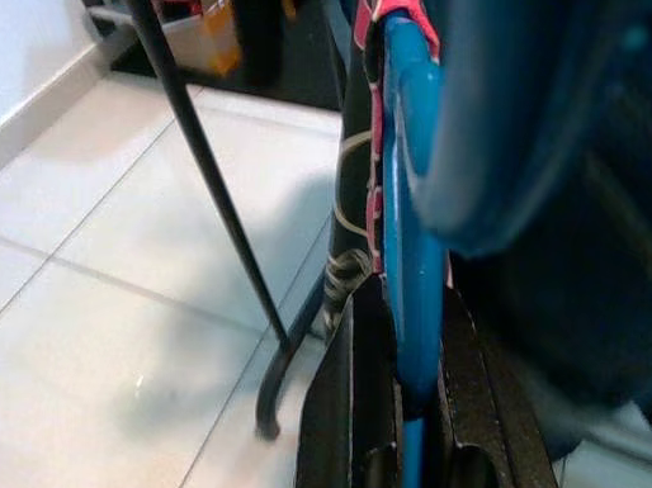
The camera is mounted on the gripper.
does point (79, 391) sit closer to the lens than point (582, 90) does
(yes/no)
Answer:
no
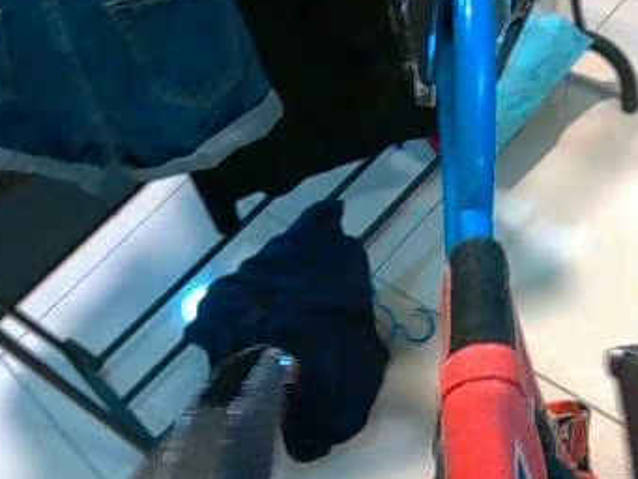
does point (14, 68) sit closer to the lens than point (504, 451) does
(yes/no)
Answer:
no
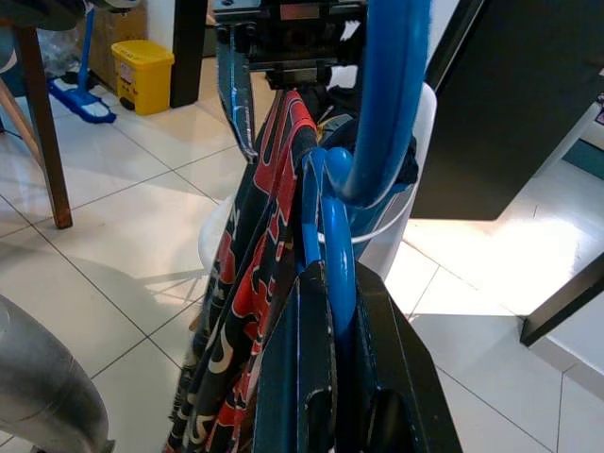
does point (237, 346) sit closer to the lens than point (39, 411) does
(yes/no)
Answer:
yes
